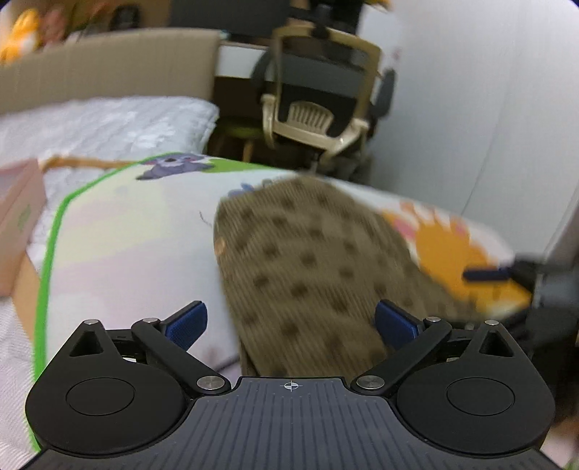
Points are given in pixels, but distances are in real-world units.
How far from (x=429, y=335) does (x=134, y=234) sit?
0.848 ft

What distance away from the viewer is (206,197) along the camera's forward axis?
303mm

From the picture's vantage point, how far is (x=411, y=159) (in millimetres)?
1187

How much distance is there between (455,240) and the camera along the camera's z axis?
0.35 meters

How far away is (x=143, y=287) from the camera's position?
191mm

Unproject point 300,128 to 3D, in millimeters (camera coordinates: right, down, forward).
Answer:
(40, -478, 1103)

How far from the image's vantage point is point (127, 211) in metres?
0.26

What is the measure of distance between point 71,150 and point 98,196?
0.30 meters

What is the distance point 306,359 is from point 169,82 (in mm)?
1248

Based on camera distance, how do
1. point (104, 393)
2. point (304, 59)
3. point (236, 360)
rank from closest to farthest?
point (104, 393)
point (236, 360)
point (304, 59)

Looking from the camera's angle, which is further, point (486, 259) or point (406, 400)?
point (486, 259)

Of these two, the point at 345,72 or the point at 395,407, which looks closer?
the point at 395,407

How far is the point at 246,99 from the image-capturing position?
52.00 inches

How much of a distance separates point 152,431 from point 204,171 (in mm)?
354

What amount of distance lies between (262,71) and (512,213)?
116.2 centimetres

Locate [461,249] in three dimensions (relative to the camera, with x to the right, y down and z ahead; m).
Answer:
(0.250, 0.015, 0.340)

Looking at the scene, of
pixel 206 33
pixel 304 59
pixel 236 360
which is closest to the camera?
pixel 236 360

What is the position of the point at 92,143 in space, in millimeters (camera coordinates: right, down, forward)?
(-441, -212, 453)

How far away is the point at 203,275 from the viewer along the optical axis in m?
0.22

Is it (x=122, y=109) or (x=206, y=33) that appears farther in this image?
(x=206, y=33)

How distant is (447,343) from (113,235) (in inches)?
10.94

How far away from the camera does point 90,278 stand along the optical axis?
7.16 inches

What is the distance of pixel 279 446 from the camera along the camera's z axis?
4.1 centimetres
